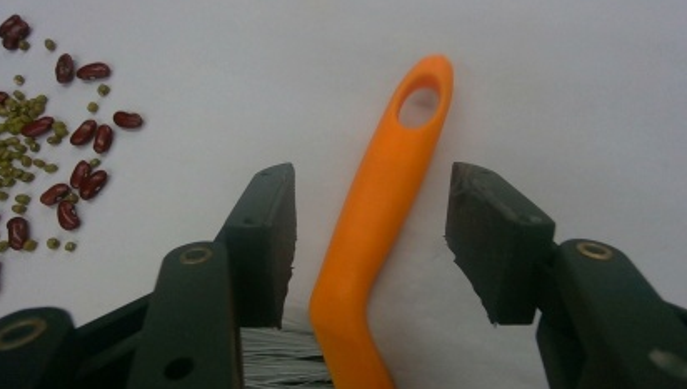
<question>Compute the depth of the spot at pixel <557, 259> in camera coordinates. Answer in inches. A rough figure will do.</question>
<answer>3 in, roughly.</answer>
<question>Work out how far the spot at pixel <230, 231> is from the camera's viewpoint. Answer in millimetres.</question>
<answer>Somewhere near 75 mm.</answer>
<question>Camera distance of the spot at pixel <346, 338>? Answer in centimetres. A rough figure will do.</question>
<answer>It's about 12 cm away.</answer>
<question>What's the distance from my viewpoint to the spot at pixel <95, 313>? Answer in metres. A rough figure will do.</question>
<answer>It's roughly 0.15 m from the lens.</answer>
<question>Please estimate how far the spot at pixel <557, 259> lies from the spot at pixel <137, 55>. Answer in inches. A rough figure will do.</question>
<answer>About 8 in apart.</answer>
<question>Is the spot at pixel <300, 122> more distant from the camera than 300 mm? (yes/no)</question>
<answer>No.</answer>
